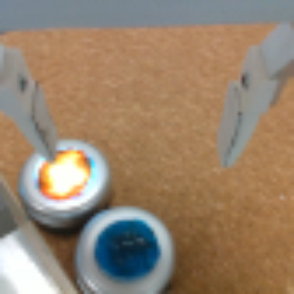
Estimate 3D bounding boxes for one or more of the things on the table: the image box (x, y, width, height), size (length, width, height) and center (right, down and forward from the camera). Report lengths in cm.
- silver jar with orange light: [18, 140, 94, 88]; [6.6, 6.0, 4.2]; [-6.1, 3.3, 29.0] cm

